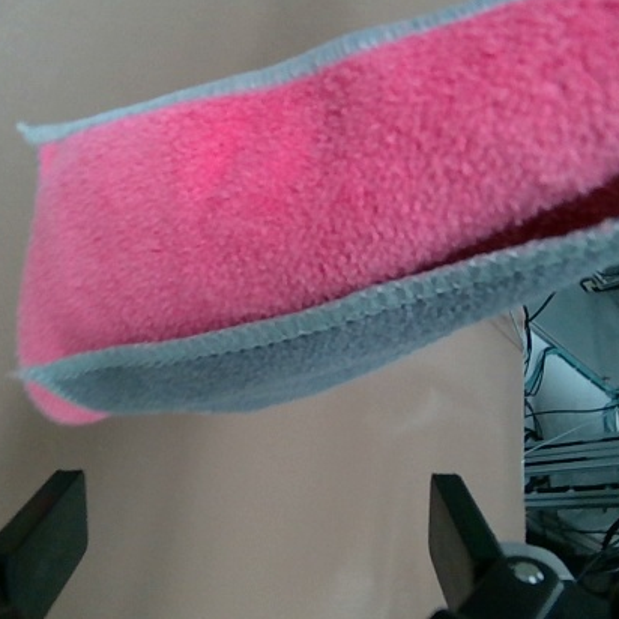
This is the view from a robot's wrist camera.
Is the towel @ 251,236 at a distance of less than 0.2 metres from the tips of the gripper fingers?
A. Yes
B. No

A

